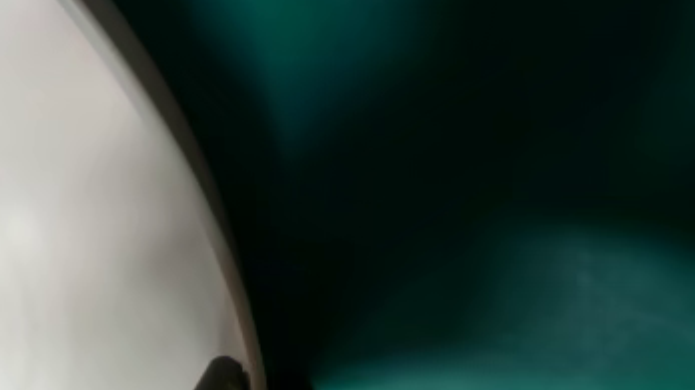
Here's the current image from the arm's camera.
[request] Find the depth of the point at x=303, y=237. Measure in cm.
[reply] 9.1
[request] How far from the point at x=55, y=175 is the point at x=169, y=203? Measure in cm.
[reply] 1.9
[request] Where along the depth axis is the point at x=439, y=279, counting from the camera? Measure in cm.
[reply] 8.9
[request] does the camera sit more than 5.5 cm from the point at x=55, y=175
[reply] Yes.
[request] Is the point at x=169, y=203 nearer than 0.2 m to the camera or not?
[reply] Yes.
